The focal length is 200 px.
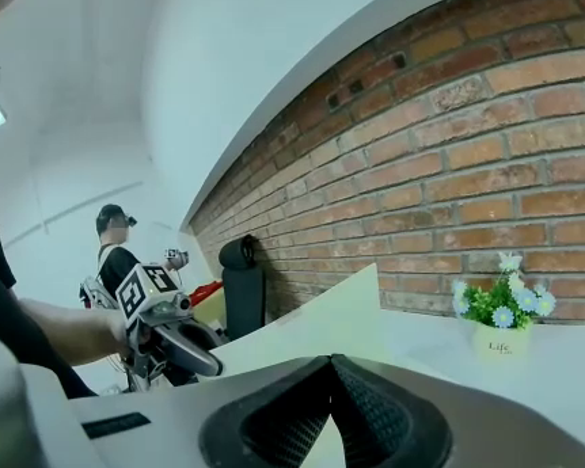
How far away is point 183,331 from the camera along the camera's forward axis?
27.8 centimetres

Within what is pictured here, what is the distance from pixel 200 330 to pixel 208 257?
2.079 m

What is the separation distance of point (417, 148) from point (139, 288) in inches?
22.06

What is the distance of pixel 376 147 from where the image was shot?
1.492 feet

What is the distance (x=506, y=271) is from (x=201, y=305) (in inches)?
66.42

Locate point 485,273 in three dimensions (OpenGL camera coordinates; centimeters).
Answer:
(41.9, -8.0, -32.8)

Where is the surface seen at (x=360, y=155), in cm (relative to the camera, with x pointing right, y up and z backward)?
(16.8, 20.6, -49.7)

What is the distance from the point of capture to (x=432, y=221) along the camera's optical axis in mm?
402

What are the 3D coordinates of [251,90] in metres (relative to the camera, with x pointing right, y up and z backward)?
(-0.121, 0.390, -0.515)

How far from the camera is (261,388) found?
6.4 cm

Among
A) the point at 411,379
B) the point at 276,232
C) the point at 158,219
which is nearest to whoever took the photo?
the point at 411,379

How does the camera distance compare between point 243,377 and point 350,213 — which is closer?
point 243,377

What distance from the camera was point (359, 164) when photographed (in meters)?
0.510

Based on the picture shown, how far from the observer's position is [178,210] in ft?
6.099

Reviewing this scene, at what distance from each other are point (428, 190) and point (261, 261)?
95.2 cm

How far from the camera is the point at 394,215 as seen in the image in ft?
1.560

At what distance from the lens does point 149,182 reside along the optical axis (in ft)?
7.541

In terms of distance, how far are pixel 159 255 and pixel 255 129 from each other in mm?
2191

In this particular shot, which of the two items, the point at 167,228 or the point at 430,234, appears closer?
the point at 430,234

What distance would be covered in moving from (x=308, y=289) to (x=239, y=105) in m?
0.748

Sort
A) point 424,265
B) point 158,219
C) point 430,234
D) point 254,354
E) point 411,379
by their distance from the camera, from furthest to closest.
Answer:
point 158,219 > point 424,265 > point 430,234 > point 254,354 > point 411,379

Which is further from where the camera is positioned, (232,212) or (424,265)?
(232,212)

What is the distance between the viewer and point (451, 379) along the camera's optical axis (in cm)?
26.5
